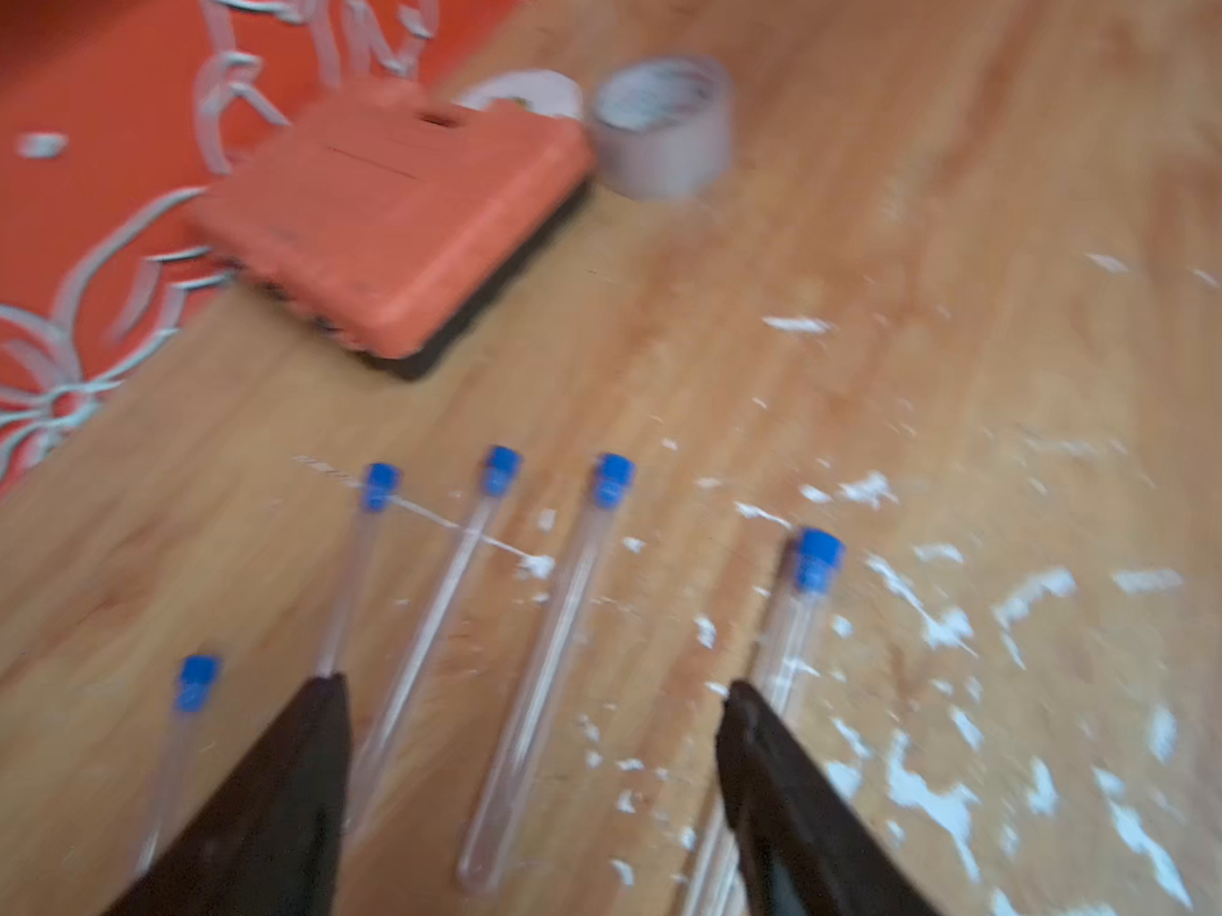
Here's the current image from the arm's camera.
- The orange case at pixel (386, 202) would vanish from the frame earliest under a pan in which direction, right or left?
A. left
B. right
- B. right
- With scissors working up from the picture's bottom, which of the blue stopper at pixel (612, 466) or the whitish tape roll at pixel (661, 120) do they reach first?
A. the blue stopper
B. the whitish tape roll
- A. the blue stopper
